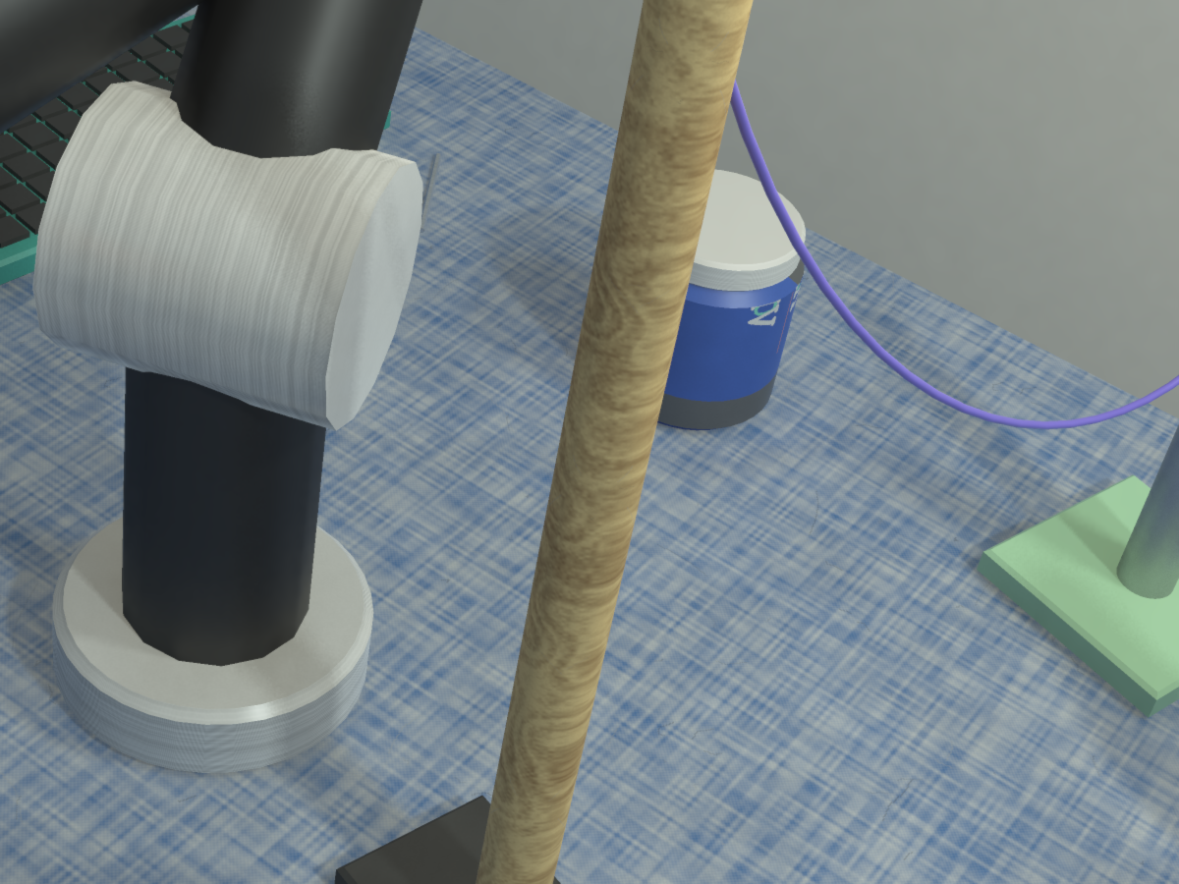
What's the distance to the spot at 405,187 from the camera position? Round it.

72 cm

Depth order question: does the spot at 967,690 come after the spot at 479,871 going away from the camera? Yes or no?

yes

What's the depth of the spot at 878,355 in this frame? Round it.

68 cm

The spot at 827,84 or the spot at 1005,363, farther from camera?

the spot at 827,84

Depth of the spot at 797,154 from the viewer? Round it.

145 cm

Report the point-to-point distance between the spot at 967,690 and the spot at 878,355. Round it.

27 cm

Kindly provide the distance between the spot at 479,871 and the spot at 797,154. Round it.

81 cm

